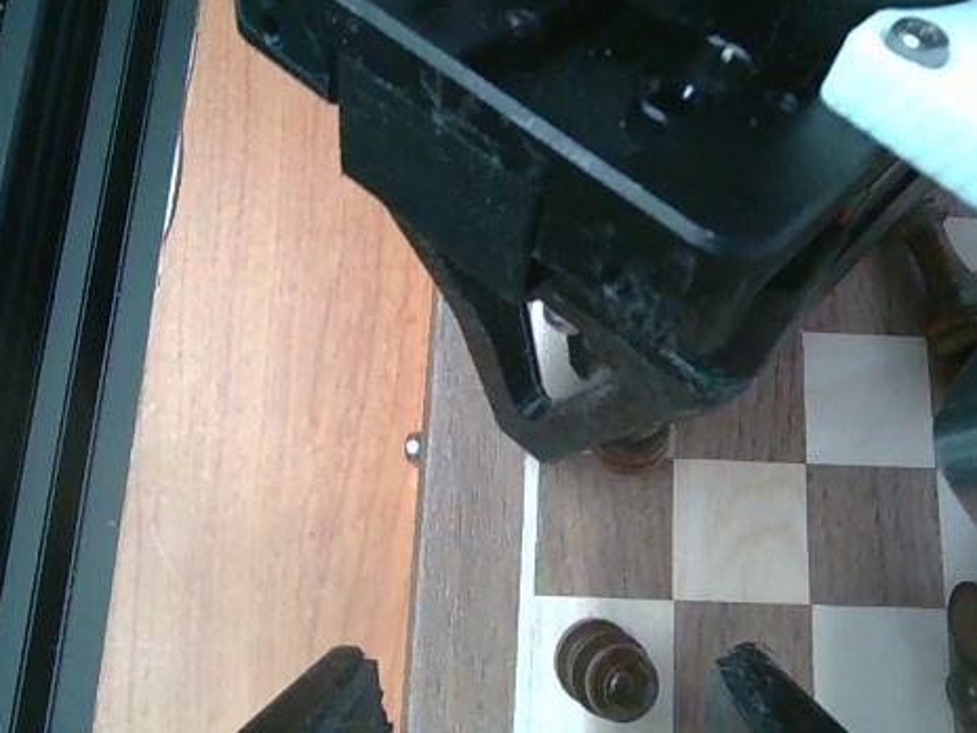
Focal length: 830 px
Question: The cream square near column 738, row 536 width (m)?
Answer: 0.029 m

Question: Work out whether the dark brown pawn near column 607, row 672 or the cream square near column 738, row 536 is the more distant one.
Answer: the cream square

Question: what's the real distance the dark brown pawn near column 607, row 672 to the cream square near column 738, row 536
Give it in m.
Answer: 0.057 m

